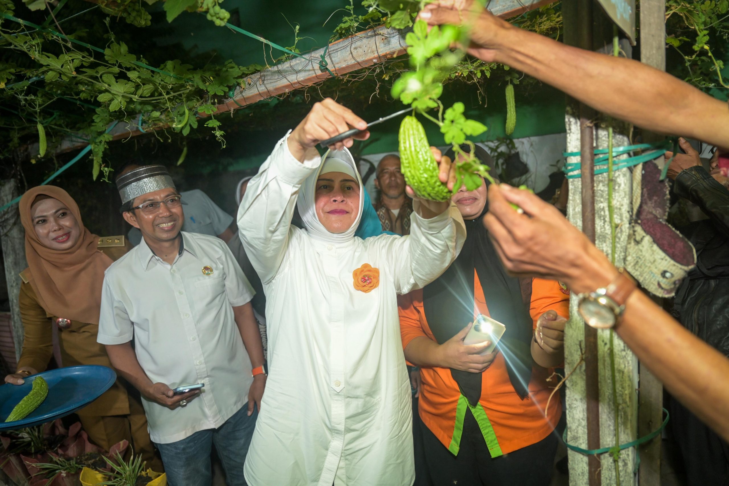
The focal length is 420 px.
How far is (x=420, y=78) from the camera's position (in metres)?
1.15

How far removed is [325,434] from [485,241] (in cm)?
136

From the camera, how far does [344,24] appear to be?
2617mm

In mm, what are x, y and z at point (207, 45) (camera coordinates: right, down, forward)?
(-2163, -2731, 5816)

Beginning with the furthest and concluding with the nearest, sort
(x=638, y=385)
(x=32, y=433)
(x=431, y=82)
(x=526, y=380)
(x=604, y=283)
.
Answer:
(x=32, y=433), (x=526, y=380), (x=638, y=385), (x=431, y=82), (x=604, y=283)

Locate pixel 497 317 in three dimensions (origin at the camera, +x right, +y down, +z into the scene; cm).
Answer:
(74, 42, 234)

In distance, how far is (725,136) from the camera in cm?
114

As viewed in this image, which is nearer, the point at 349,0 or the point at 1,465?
the point at 1,465

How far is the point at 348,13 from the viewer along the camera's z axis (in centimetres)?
465

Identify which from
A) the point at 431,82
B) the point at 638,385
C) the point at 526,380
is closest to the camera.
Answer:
the point at 431,82

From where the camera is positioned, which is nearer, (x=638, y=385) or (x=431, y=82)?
(x=431, y=82)

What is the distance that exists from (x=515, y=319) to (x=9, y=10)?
3.35 m

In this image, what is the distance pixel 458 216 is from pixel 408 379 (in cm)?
99

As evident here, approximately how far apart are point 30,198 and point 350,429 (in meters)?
3.27

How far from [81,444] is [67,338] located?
88cm

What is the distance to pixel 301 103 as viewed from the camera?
4.92 metres

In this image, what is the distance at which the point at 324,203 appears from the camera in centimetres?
230

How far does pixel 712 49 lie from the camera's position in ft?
12.5

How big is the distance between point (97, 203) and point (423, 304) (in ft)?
19.8

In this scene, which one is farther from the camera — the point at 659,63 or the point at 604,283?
the point at 659,63

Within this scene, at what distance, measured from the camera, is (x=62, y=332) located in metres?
3.52

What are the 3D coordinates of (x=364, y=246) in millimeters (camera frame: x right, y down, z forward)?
(2, 23, 2387)

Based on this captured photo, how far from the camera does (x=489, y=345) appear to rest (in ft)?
6.93
